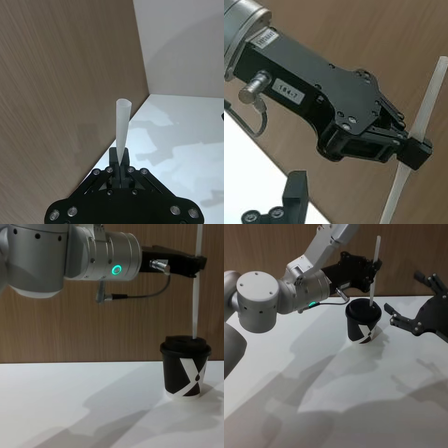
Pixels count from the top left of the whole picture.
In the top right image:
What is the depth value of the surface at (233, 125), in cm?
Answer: About 69.7 cm
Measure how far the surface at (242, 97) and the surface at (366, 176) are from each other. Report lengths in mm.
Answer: About 355 mm
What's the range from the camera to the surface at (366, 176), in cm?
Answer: About 54.5 cm
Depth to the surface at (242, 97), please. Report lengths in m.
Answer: About 0.221 m
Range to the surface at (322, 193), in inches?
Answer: About 23.3 in
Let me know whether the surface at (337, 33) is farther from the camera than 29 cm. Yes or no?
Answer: Yes
